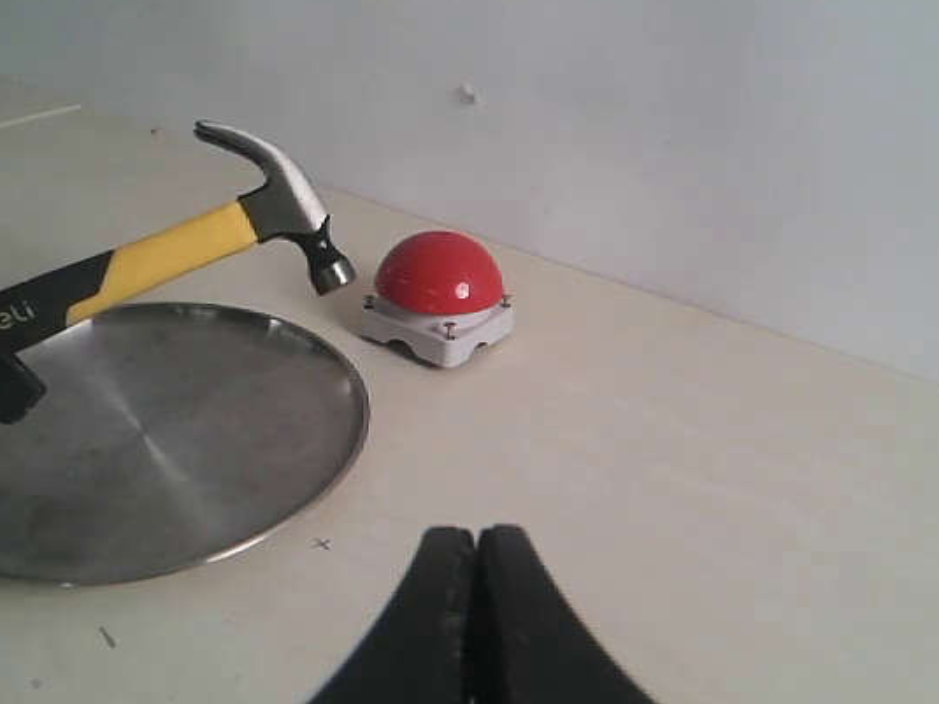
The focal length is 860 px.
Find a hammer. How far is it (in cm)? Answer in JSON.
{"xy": [20, 316], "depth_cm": 39.0}
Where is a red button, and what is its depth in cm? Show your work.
Location: (441, 272)
Edges: (378, 273), (501, 273)
Apparent size = 501 - 378 = 123 px
Actual size ~ 8.6 cm
Distance = focal length * actual size / apparent size = 860 * 8.6 / 123 = 60.1 cm
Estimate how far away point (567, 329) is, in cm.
66.4
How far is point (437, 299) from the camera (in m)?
0.578
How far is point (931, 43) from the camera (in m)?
0.536
